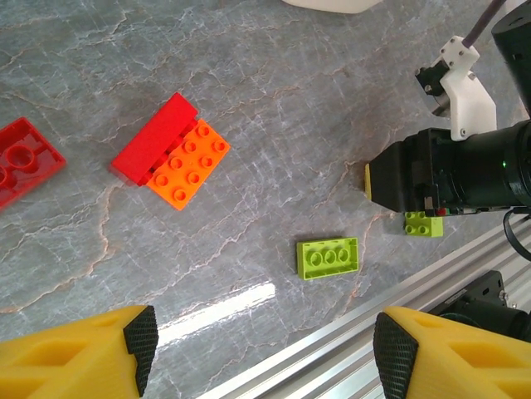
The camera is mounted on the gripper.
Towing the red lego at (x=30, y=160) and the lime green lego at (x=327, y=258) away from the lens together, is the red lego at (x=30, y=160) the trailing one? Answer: yes
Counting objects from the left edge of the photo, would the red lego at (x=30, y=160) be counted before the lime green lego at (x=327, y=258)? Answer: yes
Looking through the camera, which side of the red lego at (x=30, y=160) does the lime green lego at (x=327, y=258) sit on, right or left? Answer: right
